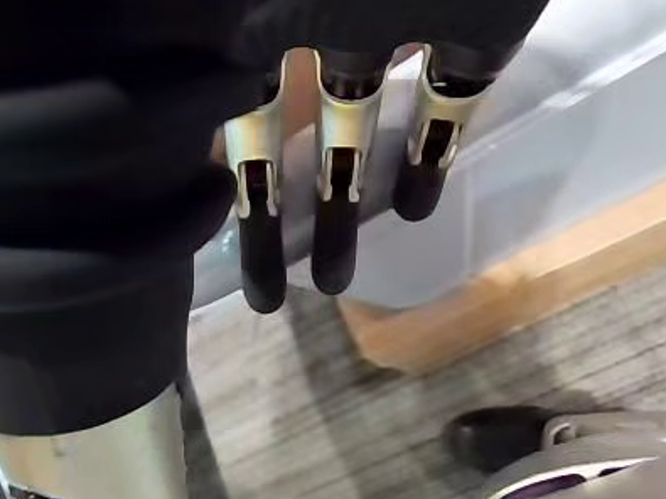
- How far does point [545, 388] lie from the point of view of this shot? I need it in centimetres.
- roughly 57.4 cm
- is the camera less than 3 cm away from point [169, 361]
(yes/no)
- no
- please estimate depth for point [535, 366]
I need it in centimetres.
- roughly 58.3 cm
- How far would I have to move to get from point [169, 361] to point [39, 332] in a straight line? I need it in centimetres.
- roughly 1.9 cm
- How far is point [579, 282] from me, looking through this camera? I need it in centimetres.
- roughly 51.5 cm
